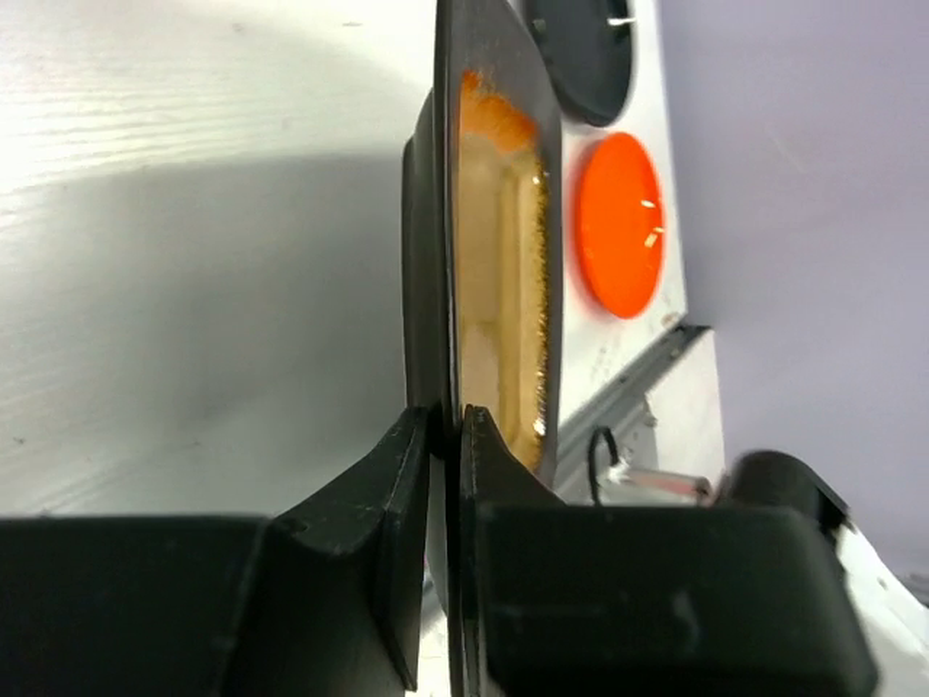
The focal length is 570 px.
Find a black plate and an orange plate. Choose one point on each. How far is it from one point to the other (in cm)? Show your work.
Black plate: pixel (581, 60), depth ≈ 39.8 cm
Orange plate: pixel (620, 222), depth ≈ 46.2 cm
Offset across the image ≈ 11.0 cm
Depth offset = 46.2 - 39.8 = 6.4 cm
Distance = √(offset across the image² + depth offset²) = √(11.0² + 6.4²) = 12.7 cm
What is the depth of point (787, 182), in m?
0.545
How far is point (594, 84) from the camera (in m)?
0.412
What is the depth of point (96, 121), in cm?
18.4
